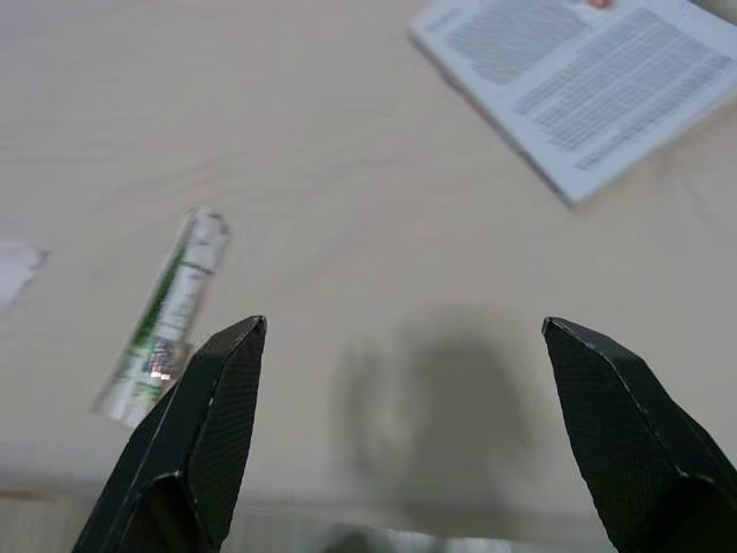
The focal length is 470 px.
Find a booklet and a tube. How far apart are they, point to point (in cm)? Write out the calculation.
Booklet: at (589, 81), depth ≈ 29.9 cm
Tube: at (168, 311), depth ≈ 30.0 cm
Gap in the image plane ≈ 31.0 cm
Depth gap = 30.0 − 29.9 = 0.1 cm
Total distance = √(gap in the image plane² + depth gap²) = √(31.0² + 0.1²) = 31.0 cm
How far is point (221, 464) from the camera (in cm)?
7.8
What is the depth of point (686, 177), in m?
0.283
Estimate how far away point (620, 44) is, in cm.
29.9
